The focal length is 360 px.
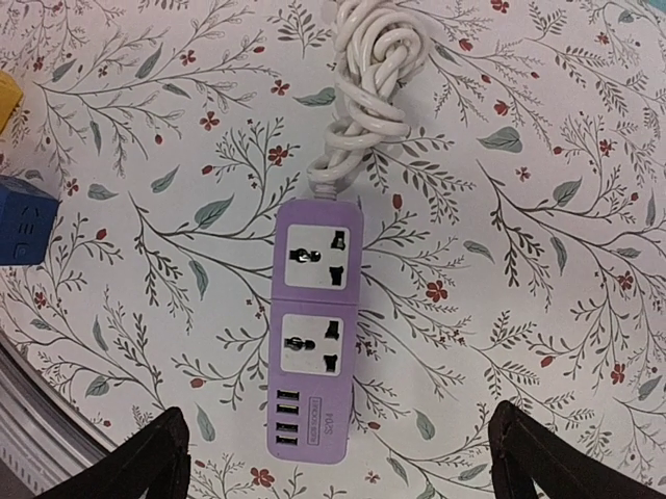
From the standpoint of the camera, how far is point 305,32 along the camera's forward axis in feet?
0.748

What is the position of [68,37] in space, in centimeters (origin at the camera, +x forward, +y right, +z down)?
(24.0, -26.5, -20.8)

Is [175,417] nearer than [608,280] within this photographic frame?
Yes

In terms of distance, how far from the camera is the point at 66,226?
23.3 cm

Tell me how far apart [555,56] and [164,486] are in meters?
0.346

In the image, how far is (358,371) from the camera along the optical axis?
22.0 centimetres

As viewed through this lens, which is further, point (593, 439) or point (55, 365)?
point (55, 365)

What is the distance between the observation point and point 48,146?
0.236 meters

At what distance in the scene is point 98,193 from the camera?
0.761 feet

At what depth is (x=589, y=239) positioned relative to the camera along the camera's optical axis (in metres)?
0.215

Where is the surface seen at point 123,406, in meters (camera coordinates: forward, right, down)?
(0.227, -0.167, 0.126)

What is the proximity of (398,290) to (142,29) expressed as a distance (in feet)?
0.977

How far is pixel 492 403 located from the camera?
21.6 cm

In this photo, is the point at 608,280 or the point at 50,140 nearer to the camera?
the point at 608,280

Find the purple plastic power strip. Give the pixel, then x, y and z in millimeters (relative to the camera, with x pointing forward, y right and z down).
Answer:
(314, 322), at (192, -11, 41)

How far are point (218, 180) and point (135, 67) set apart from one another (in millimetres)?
133

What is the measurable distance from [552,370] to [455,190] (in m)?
0.149

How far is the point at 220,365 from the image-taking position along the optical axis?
0.224 m
